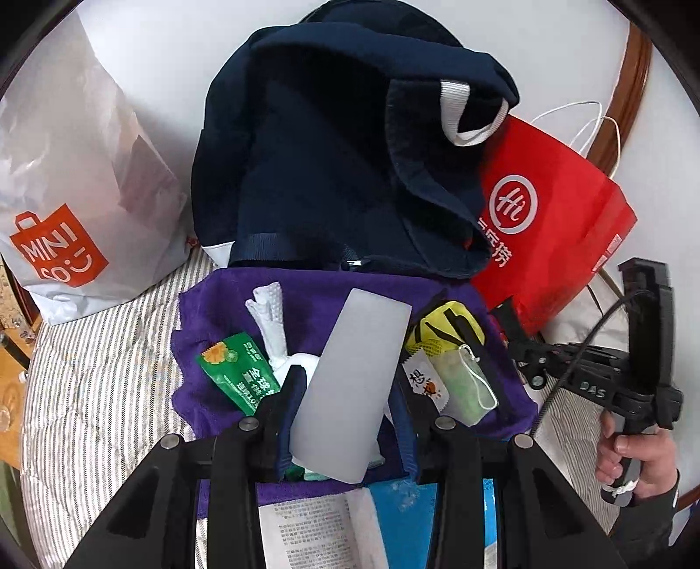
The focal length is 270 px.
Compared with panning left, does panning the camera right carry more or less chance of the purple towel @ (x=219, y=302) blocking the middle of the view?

less

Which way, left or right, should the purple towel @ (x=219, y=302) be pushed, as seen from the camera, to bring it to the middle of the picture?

right

